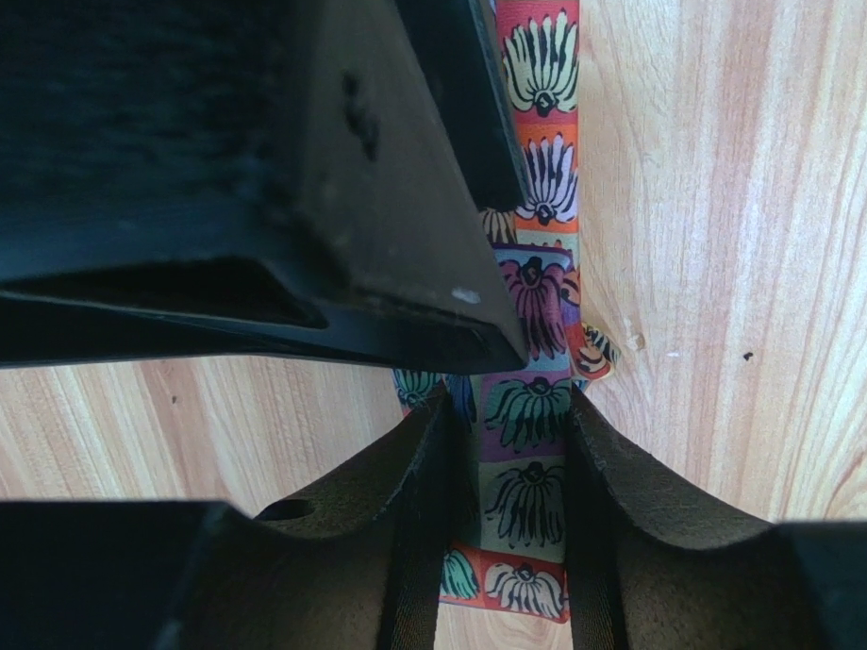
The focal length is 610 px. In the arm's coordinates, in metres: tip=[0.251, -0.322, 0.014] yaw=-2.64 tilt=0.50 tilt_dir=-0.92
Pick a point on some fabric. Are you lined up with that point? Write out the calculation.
Fabric: pixel (504, 561)
Where the gripper would land: (507, 394)
Gap right in the image ≈ 0.002 m
Gap up in the image ≈ -0.025 m
Image right, in the arm's axes = (cos(yaw), sin(yaw)) = (cos(-2.64), sin(-2.64)) = (-0.877, -0.481)
Image up, in the arm's axes = (-sin(yaw), cos(yaw)) = (0.481, -0.877)
Move = gap right × image right + gap up × image up = 0.002 × (-0.877, -0.481) + (-0.025) × (0.481, -0.877) = (-0.014, 0.021) m
Goal = tip + move = (0.251, -0.322) + (-0.014, 0.021) = (0.237, -0.301) m
Length of the move = √((-0.014)² + 0.021²) = 0.025 m
Lined up (within 0.02 m)? 0.025 ≥ 0.02, so no
